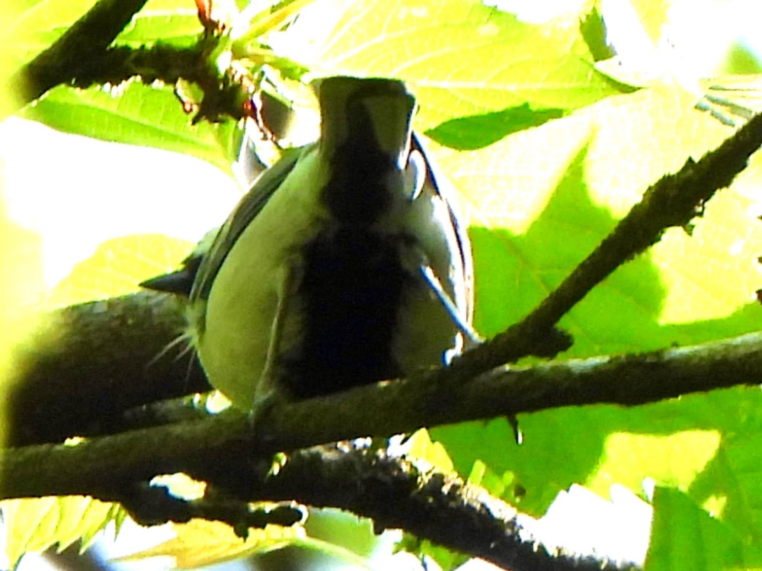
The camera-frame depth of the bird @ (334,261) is 16in.
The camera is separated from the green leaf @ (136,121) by 17in.
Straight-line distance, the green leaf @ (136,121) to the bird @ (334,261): 3in.
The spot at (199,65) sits 16in from the camera.
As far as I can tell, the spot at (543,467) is 18in from the camera.
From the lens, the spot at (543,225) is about 18in away.
